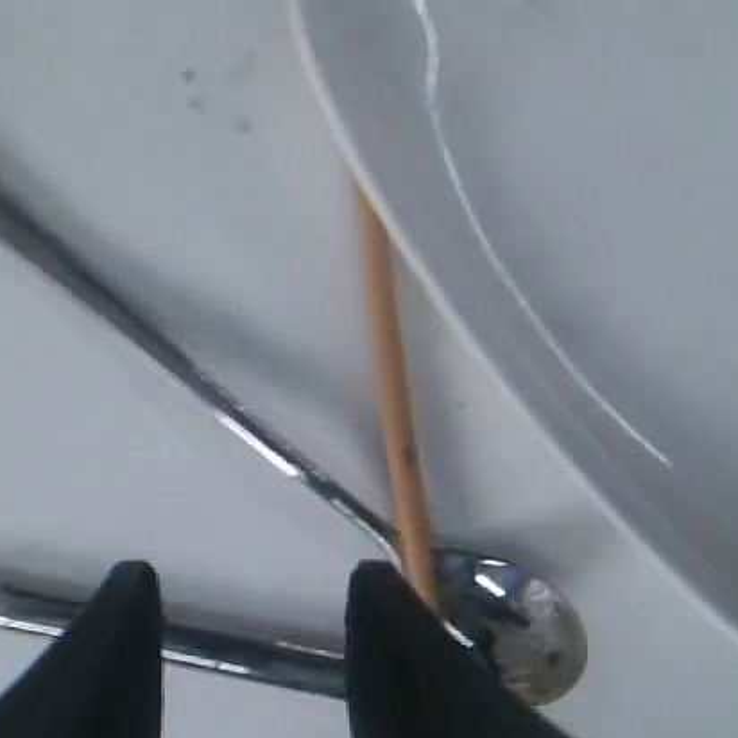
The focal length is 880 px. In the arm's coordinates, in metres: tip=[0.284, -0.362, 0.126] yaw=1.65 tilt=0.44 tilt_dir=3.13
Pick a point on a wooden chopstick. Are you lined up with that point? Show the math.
Wooden chopstick: at (396, 420)
Going straight down, the gripper lands at: (230, 551)
Offset right in the image ≈ 0.039 m
Offset up in the image ≈ 0.032 m
Image right, in the arm's axes = (cos(yaw), sin(yaw)) = (cos(1.65), sin(1.65)) = (-0.079, 0.997)
Image up, in the arm's axes = (-sin(yaw), cos(yaw)) = (-0.997, -0.079)
Move = offset right · image right + offset up · image up = 0.039 · (-0.079, 0.997) + 0.032 · (-0.997, -0.079) = (-0.035, 0.036) m
Target = tip + move = (0.284, -0.362) + (-0.035, 0.036) = (0.249, -0.326) m
Distance to move = √((-0.035)² + 0.036²) = 0.050 m
Lined up (within 0.02 m)? 0.050 ≥ 0.02, so no
